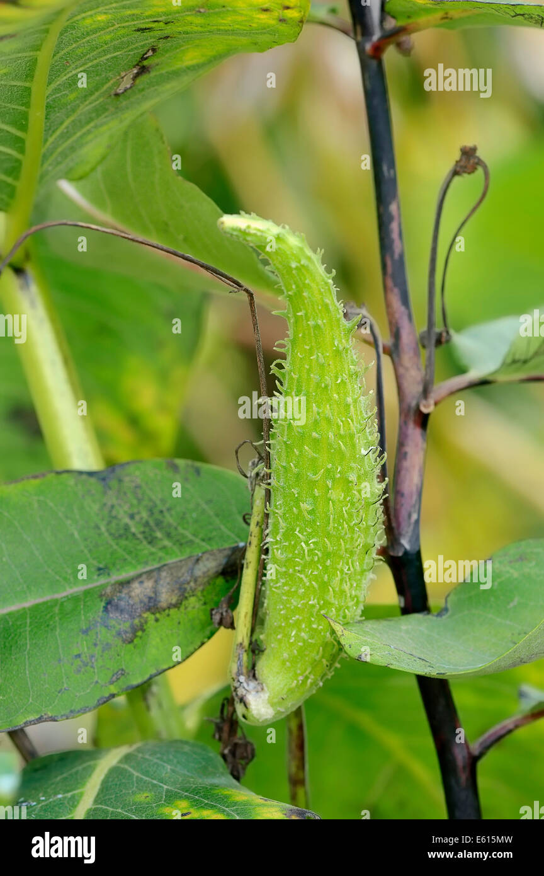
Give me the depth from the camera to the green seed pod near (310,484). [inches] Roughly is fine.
10
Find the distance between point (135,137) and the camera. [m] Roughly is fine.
0.30
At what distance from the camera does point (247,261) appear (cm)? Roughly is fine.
31
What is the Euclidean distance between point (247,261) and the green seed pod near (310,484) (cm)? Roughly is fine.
8
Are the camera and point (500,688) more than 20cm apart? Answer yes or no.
Yes.
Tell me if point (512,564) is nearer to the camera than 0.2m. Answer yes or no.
No.
